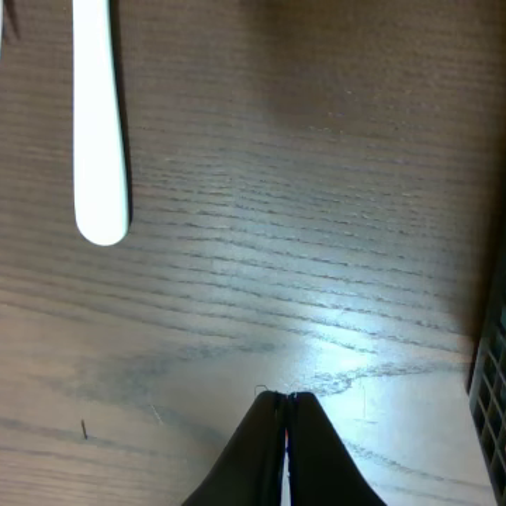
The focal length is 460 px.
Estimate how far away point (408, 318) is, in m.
0.206
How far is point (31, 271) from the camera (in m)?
0.208
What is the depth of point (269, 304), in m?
0.207
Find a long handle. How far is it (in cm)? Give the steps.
Pixel: (100, 173)
Endpoints: (74, 123), (118, 121)
Apparent size = √((118 - 74)² + (123 - 121)²) = 44 px
True size ≈ 1.7 cm
Depth = focal length × true size / apparent size = 460 × 1.7 / 44 = 17.8 cm
